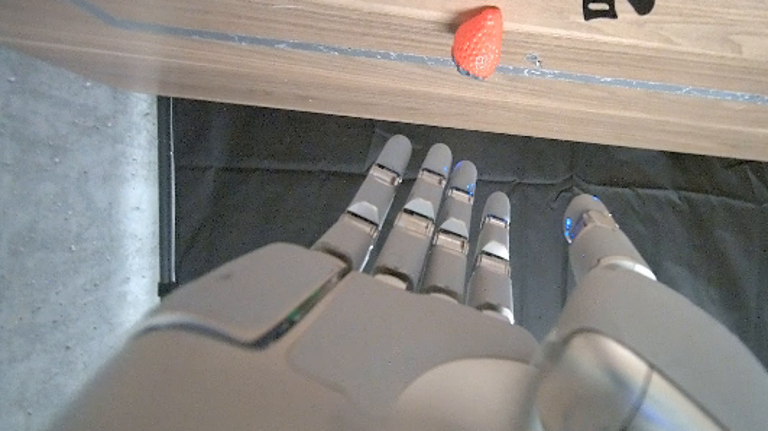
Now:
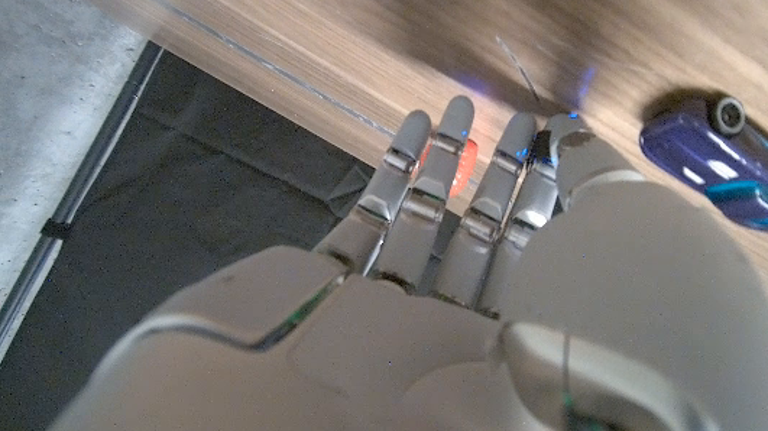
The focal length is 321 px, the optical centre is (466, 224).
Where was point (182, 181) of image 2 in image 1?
[240, 208]
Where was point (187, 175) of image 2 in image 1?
[241, 201]
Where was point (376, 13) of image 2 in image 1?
out of view
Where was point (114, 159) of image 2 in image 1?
[180, 214]
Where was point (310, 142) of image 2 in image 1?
[327, 126]
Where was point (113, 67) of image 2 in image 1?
[142, 135]
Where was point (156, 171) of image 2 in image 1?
[216, 209]
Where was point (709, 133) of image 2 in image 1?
out of view
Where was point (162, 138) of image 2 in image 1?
[207, 178]
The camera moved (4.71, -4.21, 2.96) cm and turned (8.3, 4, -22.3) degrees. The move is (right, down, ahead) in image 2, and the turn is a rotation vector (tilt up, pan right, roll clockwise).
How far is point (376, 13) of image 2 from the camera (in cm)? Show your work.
Match in image 1: out of view, so can't triangulate
Depth by eye ≈ 14.5 cm
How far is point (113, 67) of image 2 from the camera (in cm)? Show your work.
Match in image 1: (142, 135)
Lens distortion: small, but non-square pixels can throw off triangulation
Depth by eye ≈ 51.6 cm
